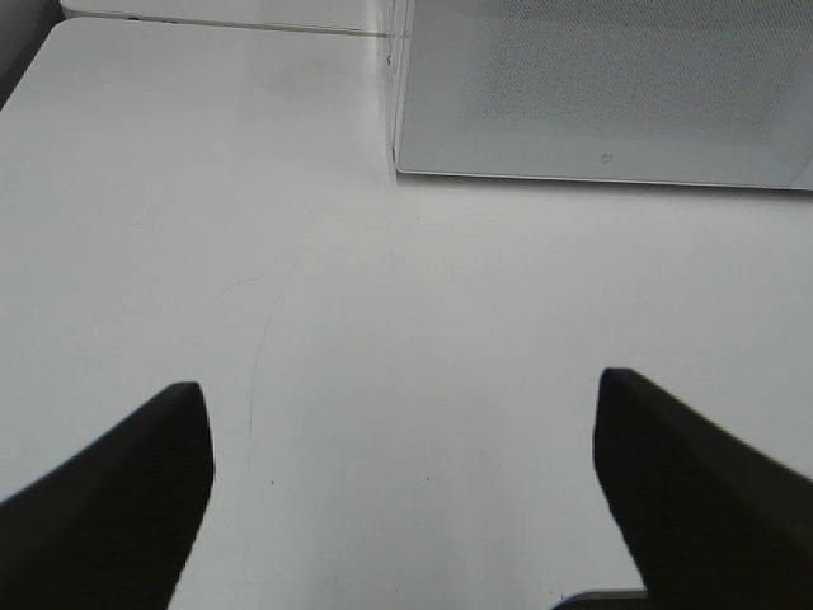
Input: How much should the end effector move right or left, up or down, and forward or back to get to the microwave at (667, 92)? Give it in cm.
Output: 20.1 centimetres to the right / 3.4 centimetres up / 38.2 centimetres forward
